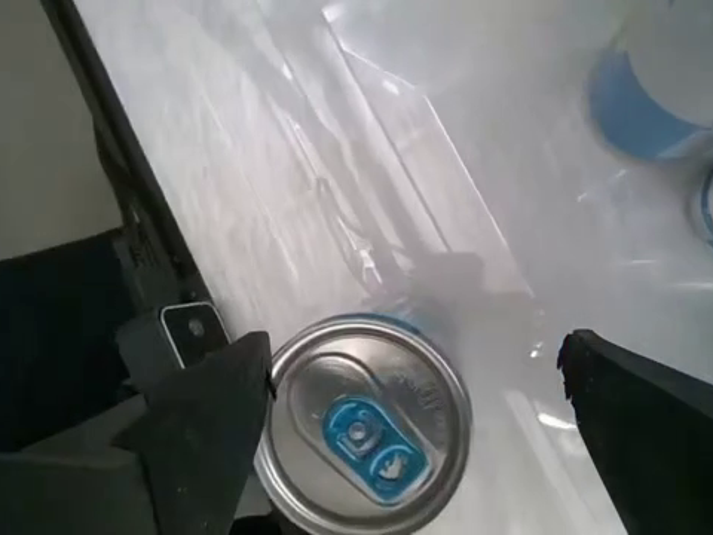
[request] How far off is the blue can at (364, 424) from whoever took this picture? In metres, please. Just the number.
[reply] 0.133
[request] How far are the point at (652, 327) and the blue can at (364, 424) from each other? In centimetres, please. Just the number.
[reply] 16.3
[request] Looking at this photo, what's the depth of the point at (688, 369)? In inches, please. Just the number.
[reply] 8.5
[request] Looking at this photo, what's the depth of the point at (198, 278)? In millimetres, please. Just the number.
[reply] 263
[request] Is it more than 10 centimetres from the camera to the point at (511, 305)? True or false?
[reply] true
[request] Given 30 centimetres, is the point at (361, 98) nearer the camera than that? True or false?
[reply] true
